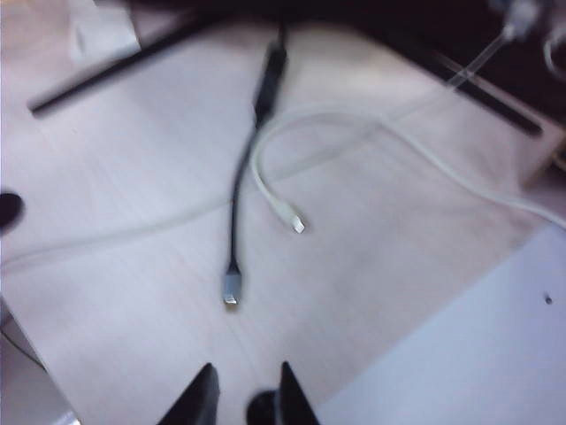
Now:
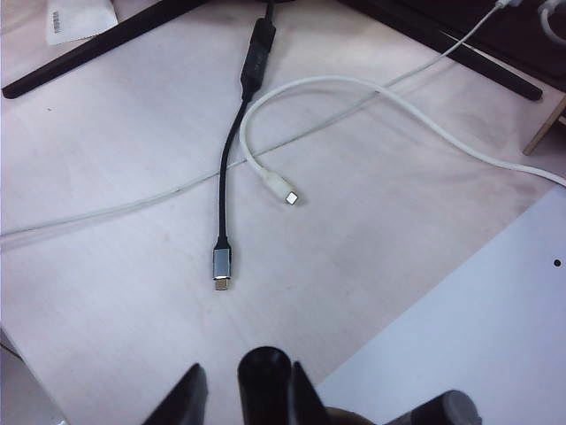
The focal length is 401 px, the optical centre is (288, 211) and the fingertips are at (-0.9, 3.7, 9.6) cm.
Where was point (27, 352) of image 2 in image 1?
[49, 361]
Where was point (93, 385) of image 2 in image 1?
[106, 393]
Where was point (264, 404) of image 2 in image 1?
out of view
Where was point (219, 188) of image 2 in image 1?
[232, 215]
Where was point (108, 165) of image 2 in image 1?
[128, 186]
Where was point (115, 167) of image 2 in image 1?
[134, 189]
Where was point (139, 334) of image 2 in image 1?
[151, 349]
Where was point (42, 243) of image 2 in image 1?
[66, 262]
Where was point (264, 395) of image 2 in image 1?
out of view
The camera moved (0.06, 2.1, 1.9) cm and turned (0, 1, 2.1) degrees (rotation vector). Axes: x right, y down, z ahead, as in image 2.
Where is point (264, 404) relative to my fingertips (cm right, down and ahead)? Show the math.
Same point in image 1: out of view, so can't triangulate
Estimated depth: about 10.2 cm
Right of the camera = (x - centre x) * depth / focal length = (264 - 288) * 10.2 / 401 = -0.6 cm
Down from the camera = (y - centre y) * depth / focal length = (404 - 211) * 10.2 / 401 = 4.9 cm
Offset = (right, down, depth) - fingertips = (-0.6, 4.9, 10.2) - (-0.9, 3.7, 9.6) = (0.3, 1.2, 0.6) cm
Between the fingers? maybe
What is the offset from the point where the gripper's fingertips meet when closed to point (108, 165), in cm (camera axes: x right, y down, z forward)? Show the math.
Same point in image 1: (128, 186)
Lens distortion: small
Without the rotation = (128, 186) rotated by (0, -1, -2.1) degrees = (119, 192)
Shift in y = 192 - 165 = 27 px
Pixels from centre = 192 - 211 = -19 px
Depth = (focal length * move down - pixels from centre * move ahead) / shift = (401 * 2.1 - (-19) * 1.9) / 27 = (842.1 - (-36.1)) / 27 = 878.2 / 27 = 32.5 cm
Right of the camera = (x - centre x) * depth / focal length = (108 - 288) * 32.5 / 401 = -14.6 cm
Down from the camera = (y - centre y) * depth / focal length = (165 - 211) * 32.5 / 401 = -3.7 cm
Offset = (right, down, depth) - fingertips = (-14.6, -3.7, 32.5) - (-0.9, 3.7, 9.6) = (-13.7, -7.4, 22.9) cm
Between the fingers? no
